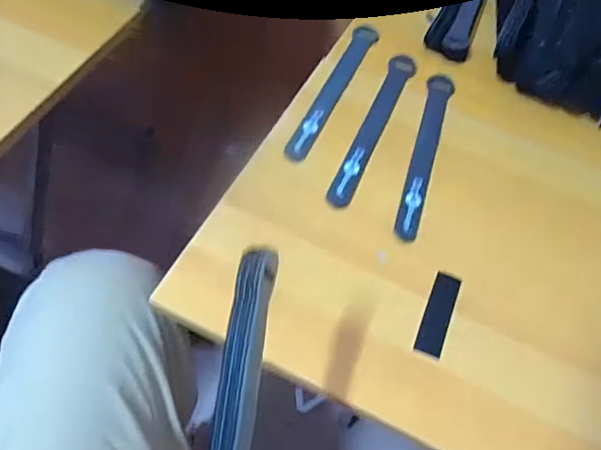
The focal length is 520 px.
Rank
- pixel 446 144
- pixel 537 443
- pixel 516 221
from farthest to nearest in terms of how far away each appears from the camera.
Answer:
1. pixel 446 144
2. pixel 516 221
3. pixel 537 443

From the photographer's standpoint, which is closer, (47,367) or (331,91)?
(47,367)

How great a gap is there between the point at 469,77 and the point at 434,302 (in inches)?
10.19

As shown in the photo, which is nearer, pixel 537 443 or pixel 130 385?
pixel 537 443

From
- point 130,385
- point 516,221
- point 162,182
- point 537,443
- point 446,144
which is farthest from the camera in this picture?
point 162,182

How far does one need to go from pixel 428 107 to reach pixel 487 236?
150 mm

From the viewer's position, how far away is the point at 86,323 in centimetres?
37.4

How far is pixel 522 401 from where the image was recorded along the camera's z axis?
0.35 m

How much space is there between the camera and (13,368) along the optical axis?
14.54 inches

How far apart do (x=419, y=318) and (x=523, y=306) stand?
78 mm

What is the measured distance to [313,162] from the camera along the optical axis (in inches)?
17.34

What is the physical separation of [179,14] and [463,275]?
15.62 inches

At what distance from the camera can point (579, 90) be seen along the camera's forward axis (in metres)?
0.48

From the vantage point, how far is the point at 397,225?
1.361 feet

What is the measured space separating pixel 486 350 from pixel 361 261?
109mm

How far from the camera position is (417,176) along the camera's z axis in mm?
444

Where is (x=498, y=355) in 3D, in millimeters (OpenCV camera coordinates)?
(140, 92, 365)

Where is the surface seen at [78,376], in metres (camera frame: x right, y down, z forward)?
(-0.153, 0.104, 0.357)

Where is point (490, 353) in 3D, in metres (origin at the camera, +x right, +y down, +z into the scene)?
(0.134, 0.091, 0.365)

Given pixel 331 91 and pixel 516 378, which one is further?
pixel 331 91

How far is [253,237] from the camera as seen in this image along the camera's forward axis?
39.5cm

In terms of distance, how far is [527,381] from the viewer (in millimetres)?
356

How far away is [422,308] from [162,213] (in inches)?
13.61
